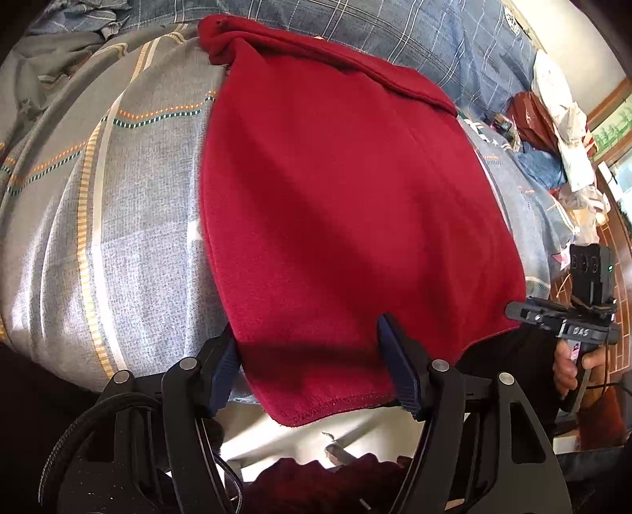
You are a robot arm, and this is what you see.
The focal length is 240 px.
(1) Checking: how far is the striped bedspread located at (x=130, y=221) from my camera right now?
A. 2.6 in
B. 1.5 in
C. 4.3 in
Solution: C.
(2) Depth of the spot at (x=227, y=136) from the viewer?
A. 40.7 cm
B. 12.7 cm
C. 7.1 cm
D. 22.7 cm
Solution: B.
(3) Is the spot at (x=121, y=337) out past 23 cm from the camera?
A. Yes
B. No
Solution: B.
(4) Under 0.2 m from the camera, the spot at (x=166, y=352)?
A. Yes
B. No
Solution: A.
